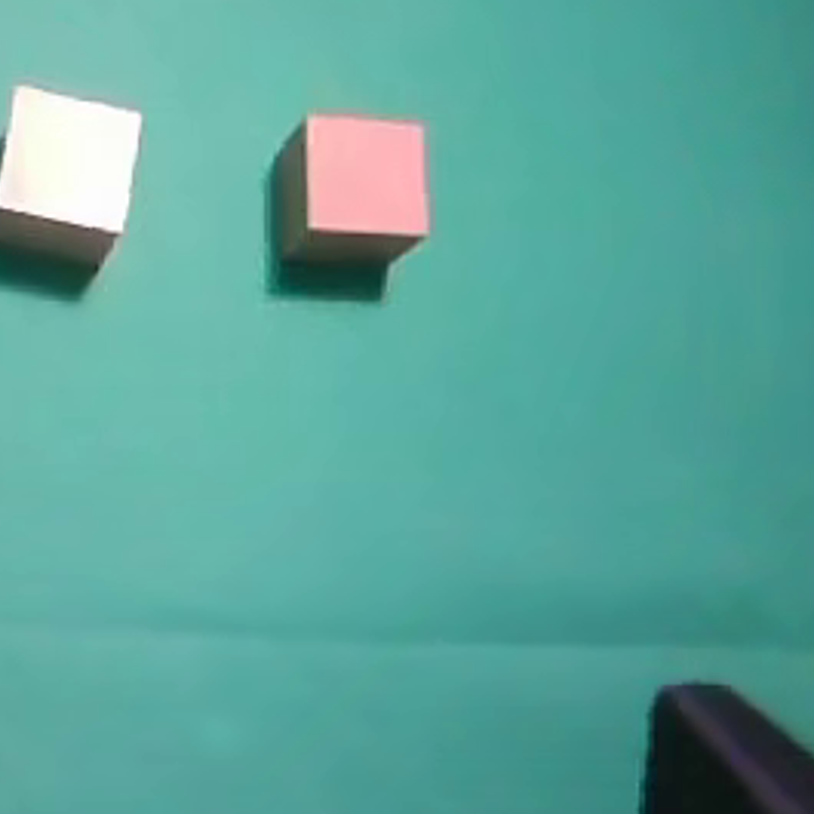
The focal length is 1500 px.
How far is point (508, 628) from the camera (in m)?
0.381
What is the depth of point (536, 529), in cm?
38.8
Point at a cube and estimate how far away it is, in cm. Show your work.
Position in the image: (72, 145)
Opposite edges: (49, 253), (82, 103)
Size in the image = sqrt((82 - 49)^2 + (253 - 103)^2) = 154 px
Physical size ≈ 3.8 cm
Depth = focal length * physical size / size in the image = 1500 * 3.8 / 154 = 37.0 cm
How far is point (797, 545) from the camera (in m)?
0.404
